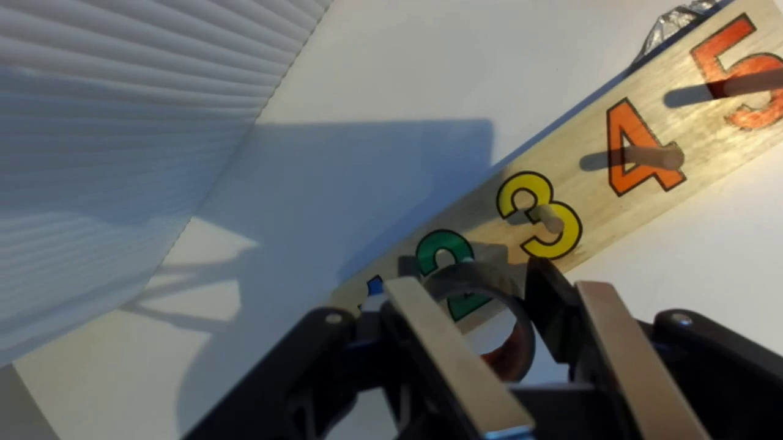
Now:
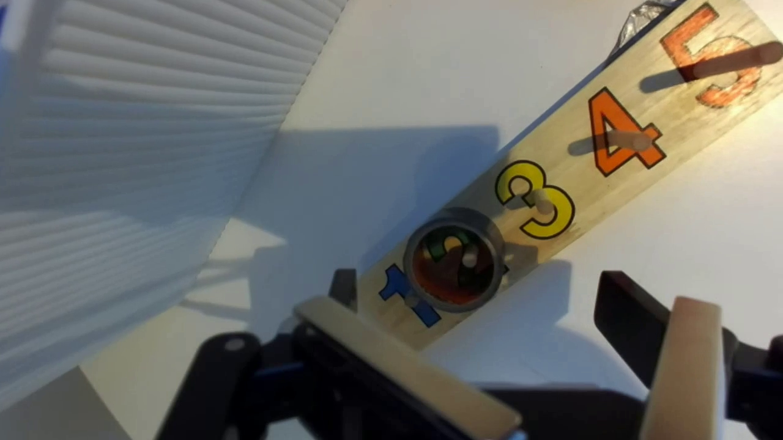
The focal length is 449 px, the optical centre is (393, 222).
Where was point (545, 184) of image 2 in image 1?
[552, 200]
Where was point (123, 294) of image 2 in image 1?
[57, 297]
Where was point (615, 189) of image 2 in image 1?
[628, 211]
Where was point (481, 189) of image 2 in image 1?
[481, 200]
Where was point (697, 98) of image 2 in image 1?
[725, 118]
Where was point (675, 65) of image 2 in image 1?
[704, 79]
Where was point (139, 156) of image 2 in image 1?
[79, 133]
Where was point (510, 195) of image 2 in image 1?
[512, 209]
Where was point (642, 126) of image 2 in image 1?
[663, 144]
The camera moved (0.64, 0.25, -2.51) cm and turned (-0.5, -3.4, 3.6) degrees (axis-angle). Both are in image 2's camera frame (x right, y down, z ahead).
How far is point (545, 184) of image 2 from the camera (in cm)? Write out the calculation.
In image 1: (552, 200)
Lens distortion: small
With the camera's turn undone = (552, 200) rotated by (0.5, 3.4, -3.6) degrees = (581, 184)
Shift in x = 581 − 545 = 36 px
Pixels from centre = 581 − 393 = 188 px
Depth = (focal length × move right − pixels from centre × move ahead) ÷ shift = (449 × 0.64 − 188 × (-2.51)) ÷ 36 = (287.36 − (-471.88)) ÷ 36 = 759.24 ÷ 36 = 21.1 cm
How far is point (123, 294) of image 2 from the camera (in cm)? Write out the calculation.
In image 1: (57, 297)
Lens distortion: small
With the camera's turn undone = (57, 297) rotated by (0.5, 3.4, -3.6) degrees = (102, 309)
Shift in x = 102 − 123 = -21 px
Pixels from centre = 102 − 393 = -291 px
Depth = (focal length × move right − pixels from centre × move ahead) ÷ shift = (449 × 0.64 − (-291) × (-2.51)) ÷ (-21) = (287.36 − 730.41) ÷ (-21) = -443.05 ÷ (-21) = 21.1 cm
